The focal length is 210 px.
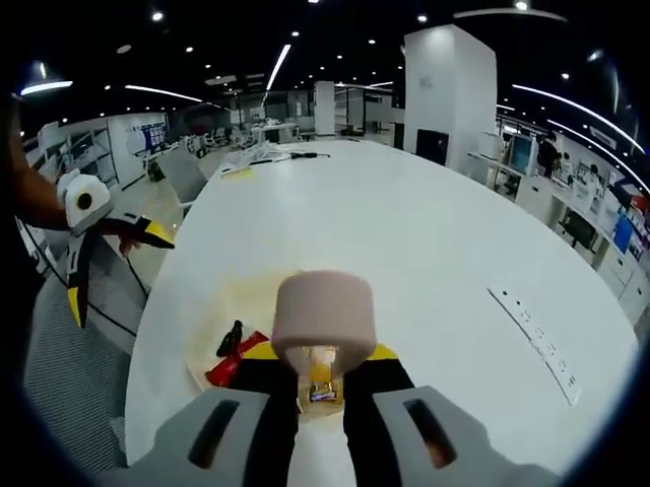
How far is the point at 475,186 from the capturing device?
0.749 meters

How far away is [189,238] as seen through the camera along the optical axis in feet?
1.436

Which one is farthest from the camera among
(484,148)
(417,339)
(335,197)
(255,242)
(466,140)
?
(466,140)

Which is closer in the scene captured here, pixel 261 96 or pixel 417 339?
pixel 417 339

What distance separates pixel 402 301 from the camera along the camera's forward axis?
0.286 metres

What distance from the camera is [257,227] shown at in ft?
1.521

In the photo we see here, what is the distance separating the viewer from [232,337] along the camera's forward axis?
224 millimetres

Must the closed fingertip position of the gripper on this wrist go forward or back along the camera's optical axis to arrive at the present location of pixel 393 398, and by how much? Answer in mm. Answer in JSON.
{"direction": "back", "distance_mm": 74}

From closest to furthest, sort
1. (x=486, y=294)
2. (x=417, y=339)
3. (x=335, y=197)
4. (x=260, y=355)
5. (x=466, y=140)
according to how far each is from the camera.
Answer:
(x=260, y=355)
(x=417, y=339)
(x=486, y=294)
(x=335, y=197)
(x=466, y=140)

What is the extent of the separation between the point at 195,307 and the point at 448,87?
10.239 feet

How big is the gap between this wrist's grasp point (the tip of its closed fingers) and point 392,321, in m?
0.160

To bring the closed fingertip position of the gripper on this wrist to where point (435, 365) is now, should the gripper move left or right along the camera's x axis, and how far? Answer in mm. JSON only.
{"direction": "right", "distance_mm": 121}

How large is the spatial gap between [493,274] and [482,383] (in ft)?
0.756

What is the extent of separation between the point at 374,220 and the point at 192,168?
59.68 inches

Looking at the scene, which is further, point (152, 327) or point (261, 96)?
point (261, 96)

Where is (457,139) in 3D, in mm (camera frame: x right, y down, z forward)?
(1689, -1334, 2050)

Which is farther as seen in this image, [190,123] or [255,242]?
[190,123]

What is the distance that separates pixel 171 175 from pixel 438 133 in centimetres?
275.0

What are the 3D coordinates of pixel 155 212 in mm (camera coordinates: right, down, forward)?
(-2817, -569, 2806)

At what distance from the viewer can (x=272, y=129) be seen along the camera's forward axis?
4.771 meters

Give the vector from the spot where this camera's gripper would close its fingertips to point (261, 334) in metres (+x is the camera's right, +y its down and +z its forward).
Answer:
(-0.082, 0.048, 0.101)

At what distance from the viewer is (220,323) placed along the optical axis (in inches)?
9.64

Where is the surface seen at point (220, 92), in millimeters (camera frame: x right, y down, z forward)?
(-3185, -4823, 4907)

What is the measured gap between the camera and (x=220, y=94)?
494.4 centimetres

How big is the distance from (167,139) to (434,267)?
313.50 inches

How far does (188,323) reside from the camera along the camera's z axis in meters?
0.252

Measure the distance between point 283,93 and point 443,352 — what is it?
7147 millimetres
